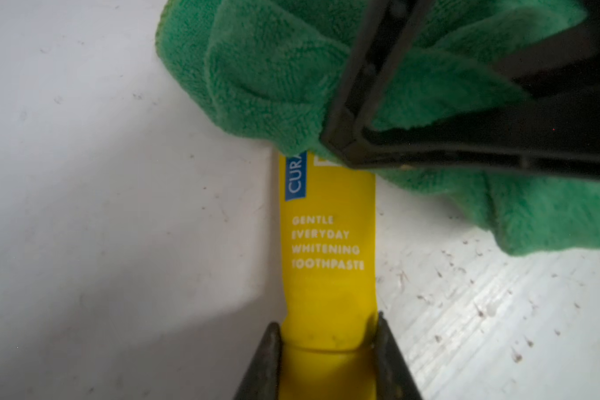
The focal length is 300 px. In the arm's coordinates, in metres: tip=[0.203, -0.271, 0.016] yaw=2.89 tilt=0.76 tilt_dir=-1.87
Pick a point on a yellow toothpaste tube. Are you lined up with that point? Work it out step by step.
Yellow toothpaste tube: pixel (329, 244)
Going straight down, the gripper lands at: (320, 334)
Error right in the image ≈ 0.002 m
Error up in the image ≈ 0.025 m
Image right, in the arm's axes = (cos(yaw), sin(yaw)) = (cos(2.89), sin(2.89)) = (-0.969, 0.249)
Image up, in the arm's axes = (-sin(yaw), cos(yaw)) = (-0.249, -0.969)
Move = error right · image right + error up · image up = 0.002 · (-0.969, 0.249) + 0.025 · (-0.249, -0.969) = (-0.008, -0.024) m
Goal = tip + move = (0.203, -0.271) + (-0.008, -0.024) = (0.195, -0.295) m
Length of the move = √((-0.008)² + (-0.024)²) = 0.025 m
Lined up (within 0.02 m)? 0.025 ≥ 0.02, so no
